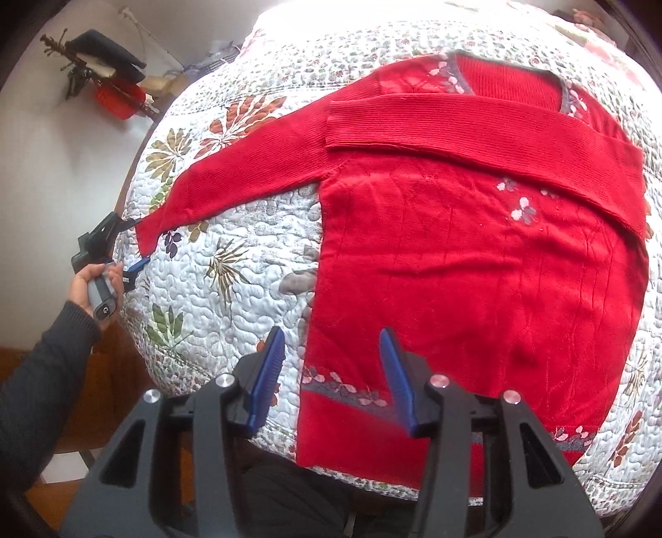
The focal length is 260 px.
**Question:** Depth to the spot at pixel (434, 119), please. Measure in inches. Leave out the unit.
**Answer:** 9.4

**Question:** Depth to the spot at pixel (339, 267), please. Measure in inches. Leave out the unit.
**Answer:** 10.4

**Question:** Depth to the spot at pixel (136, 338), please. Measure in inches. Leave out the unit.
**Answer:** 17.5

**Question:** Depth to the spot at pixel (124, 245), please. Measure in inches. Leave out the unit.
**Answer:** 17.2

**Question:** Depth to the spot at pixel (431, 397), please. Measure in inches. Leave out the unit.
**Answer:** 2.7

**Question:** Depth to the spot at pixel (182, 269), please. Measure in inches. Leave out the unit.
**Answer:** 14.1

